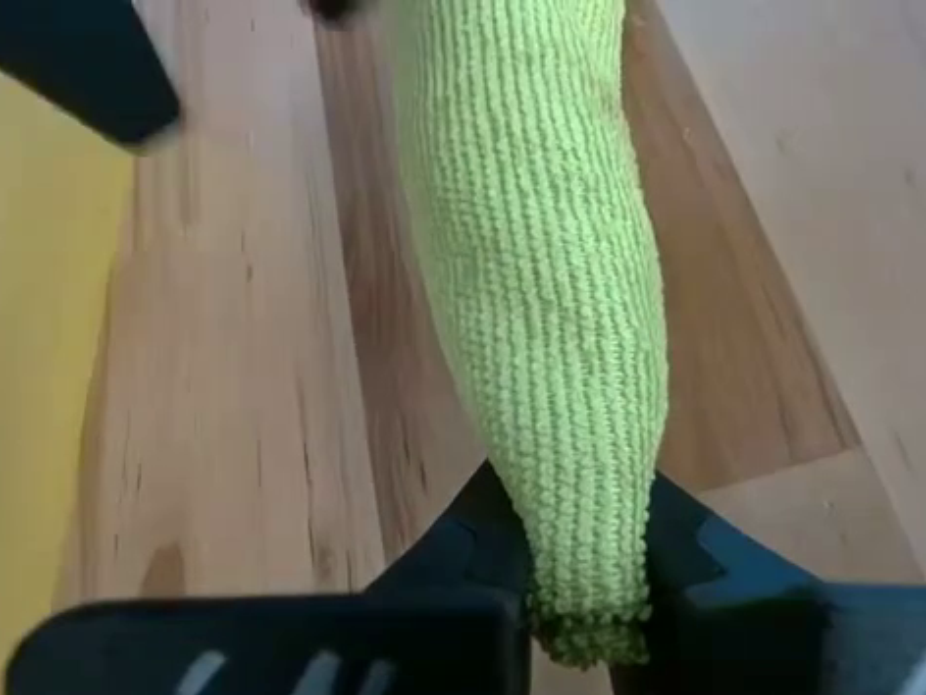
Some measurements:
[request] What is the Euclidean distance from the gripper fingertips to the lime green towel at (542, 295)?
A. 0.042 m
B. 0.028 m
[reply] A
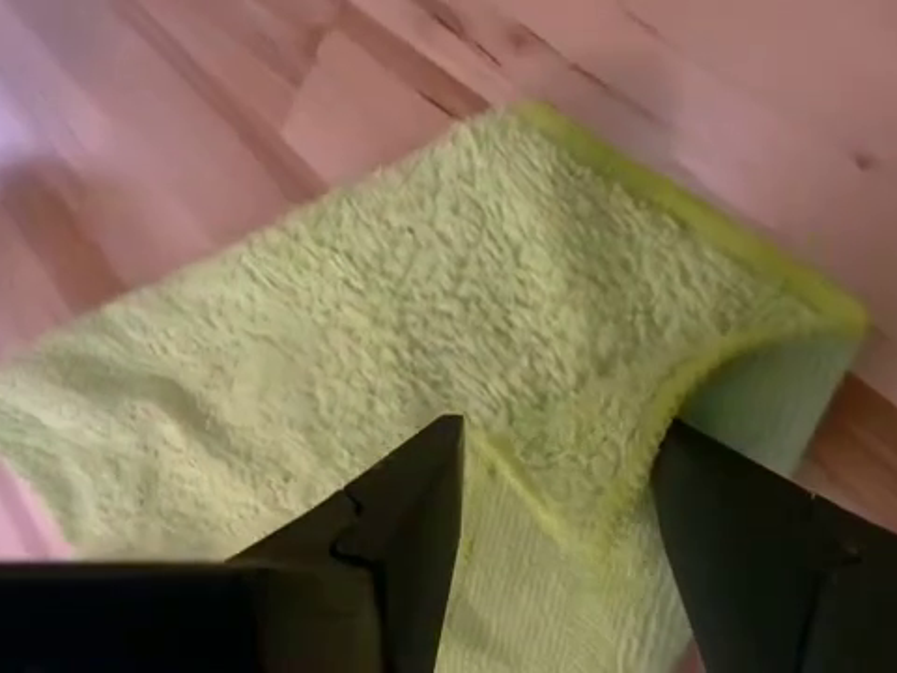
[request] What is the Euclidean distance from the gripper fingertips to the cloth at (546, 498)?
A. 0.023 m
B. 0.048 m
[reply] A
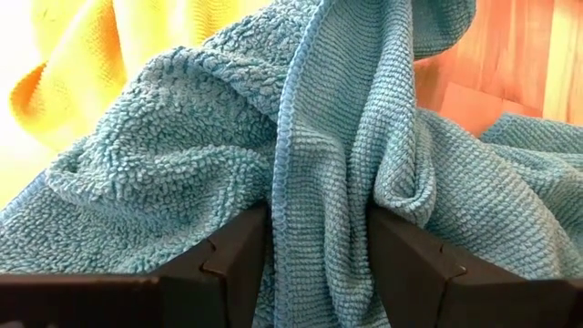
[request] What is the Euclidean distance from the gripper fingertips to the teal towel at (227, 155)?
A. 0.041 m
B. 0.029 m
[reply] A
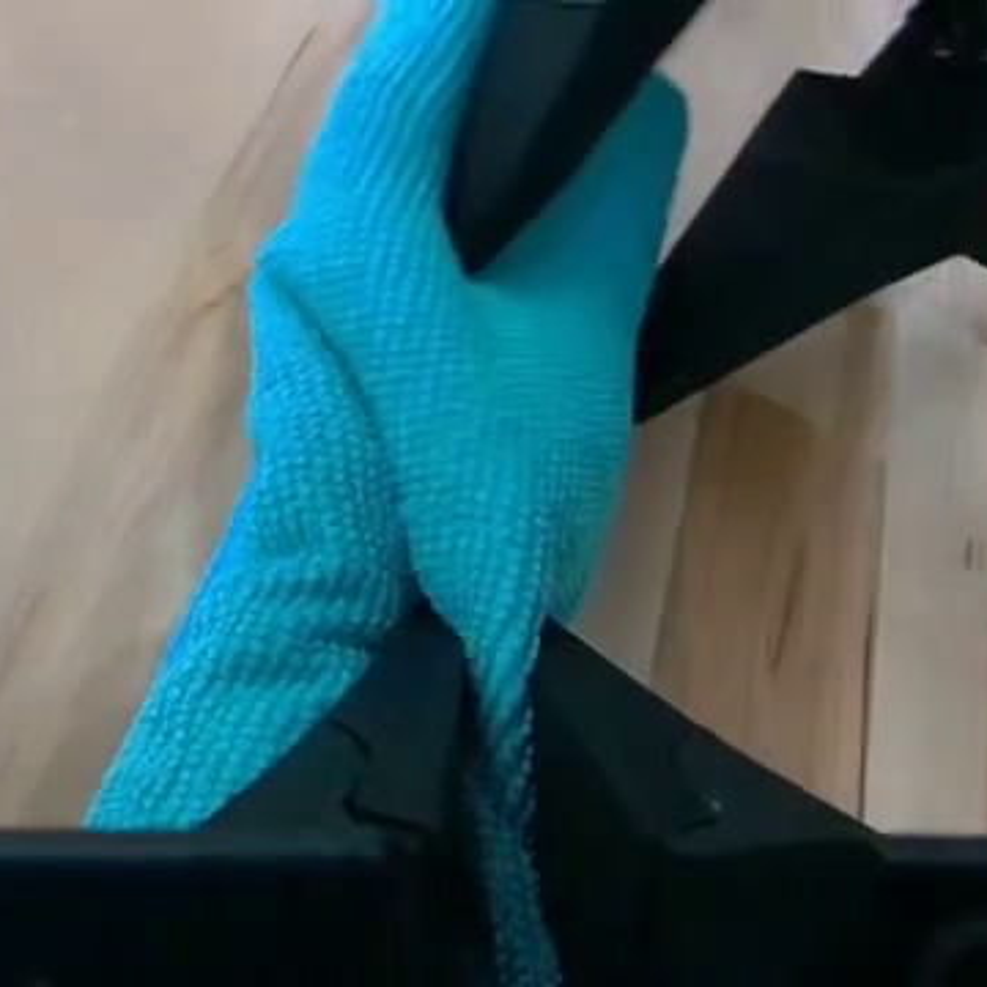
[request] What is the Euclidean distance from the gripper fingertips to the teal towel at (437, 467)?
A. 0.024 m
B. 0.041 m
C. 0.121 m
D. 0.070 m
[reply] A
